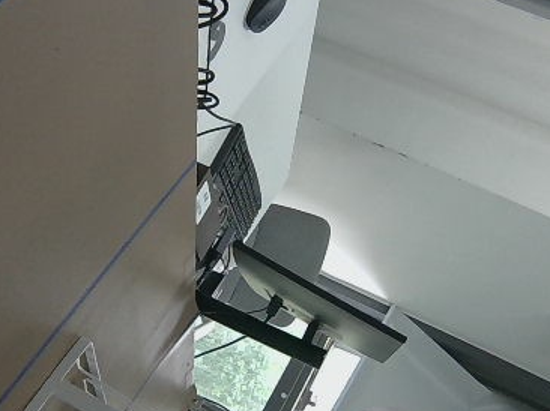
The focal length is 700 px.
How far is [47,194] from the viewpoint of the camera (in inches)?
23.59

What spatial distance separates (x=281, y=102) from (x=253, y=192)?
0.214 metres

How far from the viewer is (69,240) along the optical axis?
67.3cm

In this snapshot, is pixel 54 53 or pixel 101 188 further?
pixel 101 188

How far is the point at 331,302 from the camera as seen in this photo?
43.16 inches

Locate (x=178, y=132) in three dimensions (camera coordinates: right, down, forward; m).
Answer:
(-0.113, -0.085, 0.814)

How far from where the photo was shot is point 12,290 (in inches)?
24.07

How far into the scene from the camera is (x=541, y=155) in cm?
251.7

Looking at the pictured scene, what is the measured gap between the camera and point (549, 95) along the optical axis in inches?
100.02

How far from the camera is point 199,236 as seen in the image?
1186mm

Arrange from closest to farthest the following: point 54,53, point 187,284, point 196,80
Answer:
point 54,53 → point 196,80 → point 187,284

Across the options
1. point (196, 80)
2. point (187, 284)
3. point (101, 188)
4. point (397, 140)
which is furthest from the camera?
point (397, 140)

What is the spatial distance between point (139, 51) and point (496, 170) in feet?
6.668

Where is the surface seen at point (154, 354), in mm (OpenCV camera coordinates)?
(-193, 238, 1101)

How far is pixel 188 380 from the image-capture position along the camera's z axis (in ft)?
4.591

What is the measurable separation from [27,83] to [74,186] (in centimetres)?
14.7

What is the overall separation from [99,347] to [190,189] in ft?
0.774

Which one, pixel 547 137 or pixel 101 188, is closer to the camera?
pixel 101 188

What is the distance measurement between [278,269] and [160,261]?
240 millimetres

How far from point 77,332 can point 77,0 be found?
1.318 ft

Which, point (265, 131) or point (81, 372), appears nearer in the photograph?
point (81, 372)

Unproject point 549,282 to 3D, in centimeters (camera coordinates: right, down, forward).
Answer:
(100.9, 28.6, 259.5)

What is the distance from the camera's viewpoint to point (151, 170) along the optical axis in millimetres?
784
